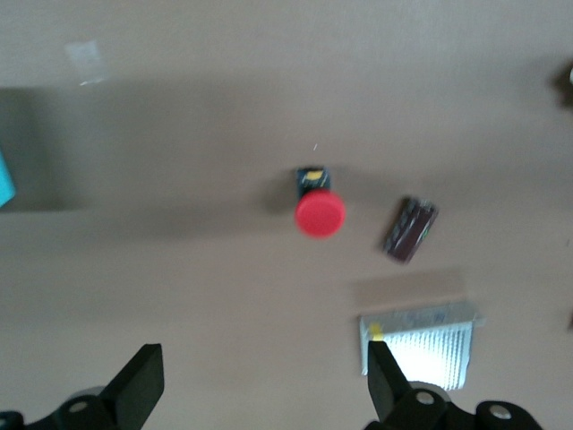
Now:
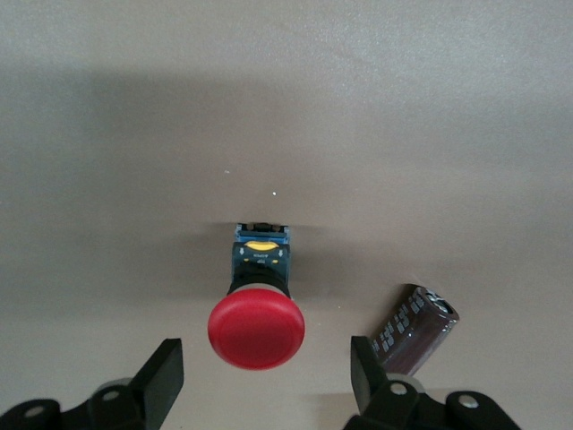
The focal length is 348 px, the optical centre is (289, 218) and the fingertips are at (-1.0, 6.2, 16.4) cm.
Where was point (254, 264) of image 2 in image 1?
[311, 186]
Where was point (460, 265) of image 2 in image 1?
[437, 179]
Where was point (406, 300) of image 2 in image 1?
[404, 208]
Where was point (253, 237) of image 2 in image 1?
[308, 171]
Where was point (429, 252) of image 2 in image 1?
[415, 173]
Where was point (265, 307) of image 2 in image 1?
[322, 201]
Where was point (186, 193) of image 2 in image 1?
[263, 153]
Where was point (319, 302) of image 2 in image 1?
[349, 217]
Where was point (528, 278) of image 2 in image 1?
[484, 182]
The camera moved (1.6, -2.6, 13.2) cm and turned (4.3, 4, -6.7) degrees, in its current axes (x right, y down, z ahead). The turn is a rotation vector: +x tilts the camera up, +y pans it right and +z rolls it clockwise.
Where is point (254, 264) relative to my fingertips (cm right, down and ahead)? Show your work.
Same point in image 1: (311, 186)
Lens distortion: small
Without the rotation = (311, 186) rotated by (-4.3, -4, 6.7) degrees = (289, 214)
Disparity in y = 214 - 264 = -50 px
Pixels from centre = 214 - 218 = -4 px
Depth = (focal length * move down - pixels from centre * move ahead) / disparity = (348 * (-2.6) - (-4) * 13.2) / (-50) = (-904.8 - (-52.8)) / (-50) = -852 / (-50) = 17.0 cm
Right of the camera = (x - centre x) * depth / focal length = (254 - 289) * 17.0 / 348 = -1.7 cm
Down from the camera = (y - centre y) * depth / focal length = (264 - 218) * 17.0 / 348 = 2.2 cm
Offset = (right, down, depth) - fingertips = (-1.7, 2.2, 17.0) - (-1.0, 6.2, 16.4) = (-0.7, -4.0, 0.6) cm
Between the fingers? no
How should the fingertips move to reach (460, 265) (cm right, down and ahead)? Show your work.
Same point in image 1: (437, 179)
Lens distortion: small
Without the rotation = (437, 179) rotated by (-4.3, -4, 6.7) degrees = (411, 221)
Disparity in x = 411 - 460 = -49 px
Pixels from centre = 411 - 289 = 122 px
Depth = (focal length * move right - pixels from centre * move ahead) / disparity = (348 * 1.6 - 122 * 13.2) / (-49) = (556.8 - 1610.4) / (-49) = -1053.6 / (-49) = 21.5 cm
Right of the camera = (x - centre x) * depth / focal length = (460 - 289) * 21.5 / 348 = 10.6 cm
Down from the camera = (y - centre y) * depth / focal length = (265 - 218) * 21.5 / 348 = 2.9 cm
Offset = (right, down, depth) - fingertips = (10.6, 2.9, 21.5) - (-1.0, 6.2, 16.4) = (11.6, -3.3, 5.1) cm
Between the fingers? no
